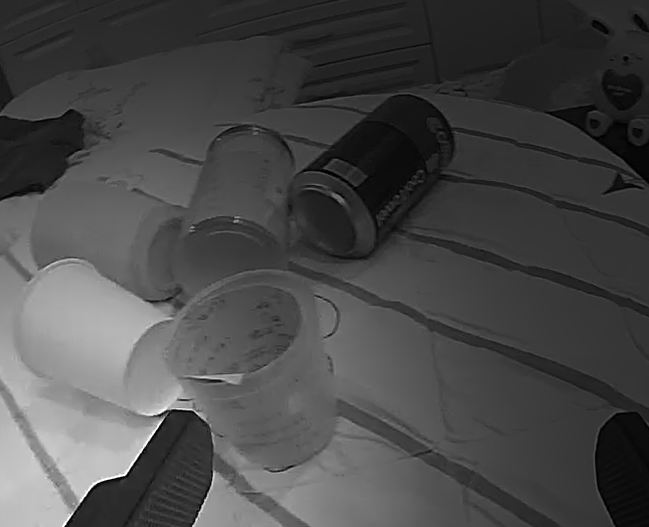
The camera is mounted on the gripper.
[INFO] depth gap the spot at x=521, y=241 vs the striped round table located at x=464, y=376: 0.070 m
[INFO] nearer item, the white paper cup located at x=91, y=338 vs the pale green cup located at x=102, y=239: the white paper cup
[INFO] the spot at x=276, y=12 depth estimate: 1.948 m
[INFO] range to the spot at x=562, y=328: 0.279 m
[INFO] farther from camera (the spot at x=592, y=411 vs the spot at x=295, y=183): the spot at x=295, y=183
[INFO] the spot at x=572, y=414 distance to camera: 0.240 m
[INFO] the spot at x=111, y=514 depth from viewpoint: 0.085 m
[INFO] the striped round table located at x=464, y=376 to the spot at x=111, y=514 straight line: 0.212 m
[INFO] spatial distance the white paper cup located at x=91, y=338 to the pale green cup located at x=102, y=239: 0.099 m
